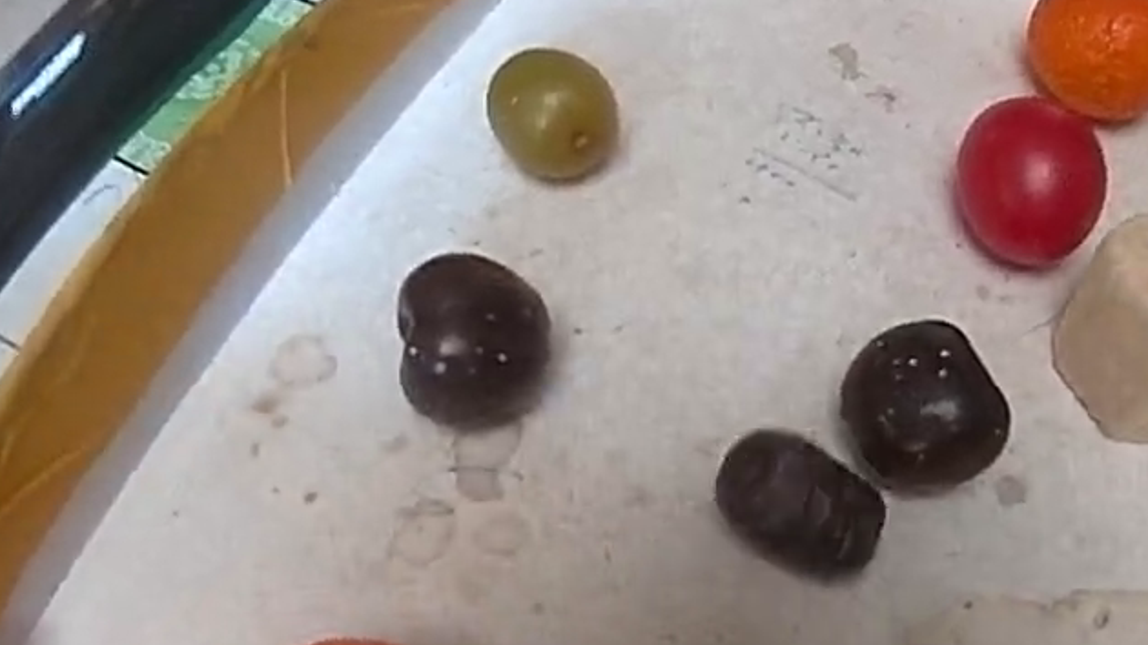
Prompt: Would the dark wrinkled fruit at x=793, y=505 appear on the left or right if this photo were shown mirrored?
Response: Left.

Prompt: Copying the photo's arrangement of the dark wrinkled fruit at x=793, y=505 and the tomato at x=1026, y=184 onto a shelf, which side would the tomato at x=1026, y=184 occupy, left or right?
Response: Right.

